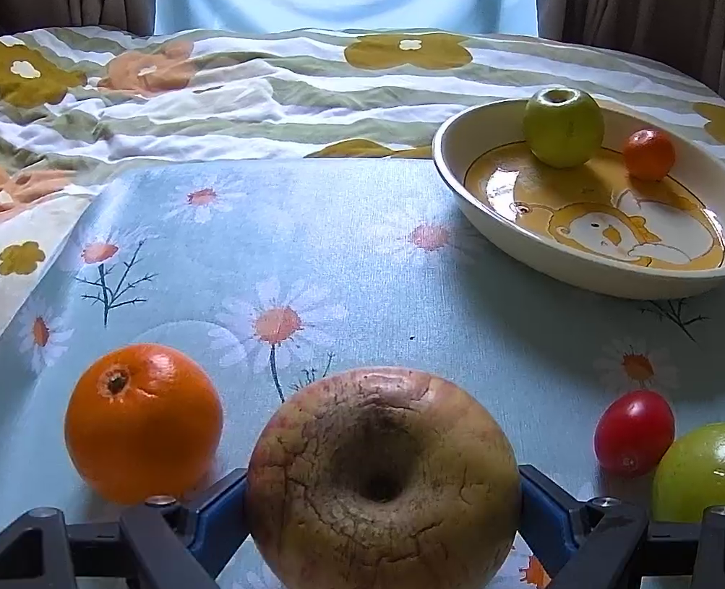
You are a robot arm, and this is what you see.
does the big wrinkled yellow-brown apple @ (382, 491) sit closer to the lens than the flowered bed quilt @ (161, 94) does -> yes
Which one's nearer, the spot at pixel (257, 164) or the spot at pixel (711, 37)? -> the spot at pixel (257, 164)
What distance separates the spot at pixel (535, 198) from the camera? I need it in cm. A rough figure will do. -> 30cm
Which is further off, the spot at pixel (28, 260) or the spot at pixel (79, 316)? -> the spot at pixel (28, 260)
